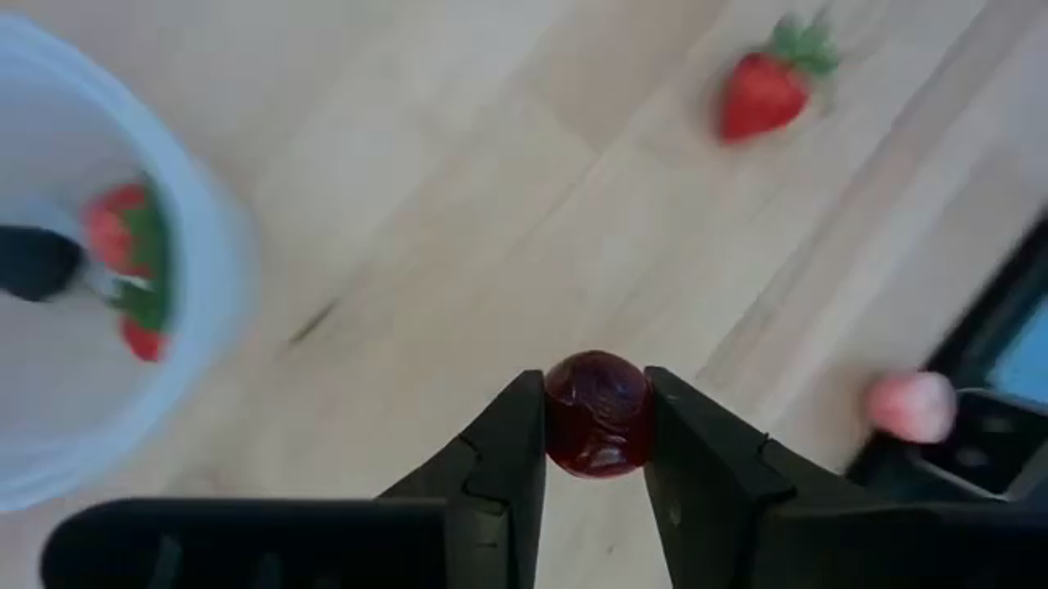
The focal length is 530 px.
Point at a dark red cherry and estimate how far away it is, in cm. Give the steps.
Location: (598, 414)
Edges: (598, 350), (598, 476)
Size in the image = 476 − 350 = 126 px
Physical size ≈ 2.4 cm
Distance = focal length × physical size / size in the image = 530 × 2.4 / 126 = 10.1 cm
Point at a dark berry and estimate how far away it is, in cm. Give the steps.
Location: (33, 260)
Edges: (42, 229), (42, 300)
Size in the image = 300 − 229 = 71 px
Physical size ≈ 2.3 cm
Distance = focal length × physical size / size in the image = 530 × 2.3 / 71 = 17.2 cm
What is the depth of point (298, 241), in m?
0.20
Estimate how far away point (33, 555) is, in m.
0.19
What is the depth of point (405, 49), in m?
0.21
